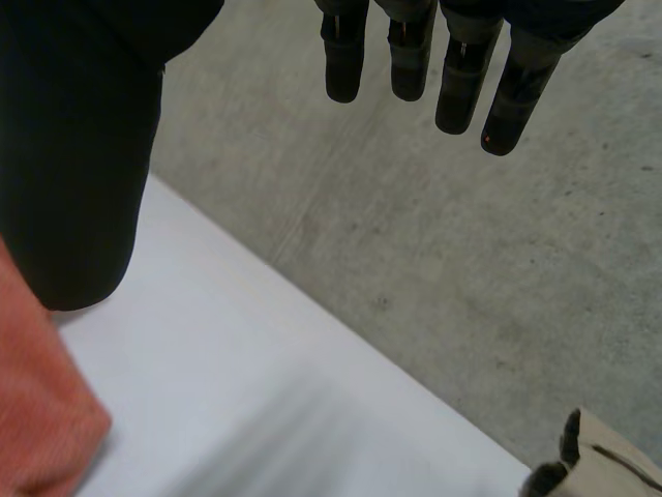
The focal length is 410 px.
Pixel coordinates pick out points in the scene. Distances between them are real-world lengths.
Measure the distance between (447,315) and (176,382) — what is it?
16.77 inches

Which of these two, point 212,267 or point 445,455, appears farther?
point 212,267

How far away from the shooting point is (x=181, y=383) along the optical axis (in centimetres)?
38.3

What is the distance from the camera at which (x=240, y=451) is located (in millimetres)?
351

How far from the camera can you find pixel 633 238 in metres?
0.547

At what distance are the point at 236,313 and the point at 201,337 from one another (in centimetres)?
8.8

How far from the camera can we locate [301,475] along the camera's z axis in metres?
0.364

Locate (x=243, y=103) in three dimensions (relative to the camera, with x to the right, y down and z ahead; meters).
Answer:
(-0.156, -0.265, 0.759)

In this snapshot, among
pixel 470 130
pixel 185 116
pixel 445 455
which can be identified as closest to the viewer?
pixel 445 455

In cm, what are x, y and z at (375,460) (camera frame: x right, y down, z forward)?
(5.2, 23.2, 43.7)

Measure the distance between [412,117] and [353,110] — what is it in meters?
0.101

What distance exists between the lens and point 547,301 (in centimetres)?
59.2

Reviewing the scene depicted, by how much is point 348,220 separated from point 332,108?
192 mm

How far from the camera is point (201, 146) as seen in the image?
2.629 feet

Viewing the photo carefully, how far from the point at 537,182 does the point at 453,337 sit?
0.867 ft

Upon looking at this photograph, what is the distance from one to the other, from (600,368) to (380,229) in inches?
14.80

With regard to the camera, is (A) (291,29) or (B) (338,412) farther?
(A) (291,29)

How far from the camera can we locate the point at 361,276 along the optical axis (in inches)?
27.41

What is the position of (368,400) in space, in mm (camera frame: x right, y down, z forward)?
(54, 204, 536)

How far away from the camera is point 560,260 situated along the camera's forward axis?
582 mm

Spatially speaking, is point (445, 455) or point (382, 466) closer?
point (382, 466)

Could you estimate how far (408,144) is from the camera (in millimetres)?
652

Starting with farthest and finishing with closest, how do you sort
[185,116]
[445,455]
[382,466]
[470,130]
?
[185,116]
[470,130]
[445,455]
[382,466]
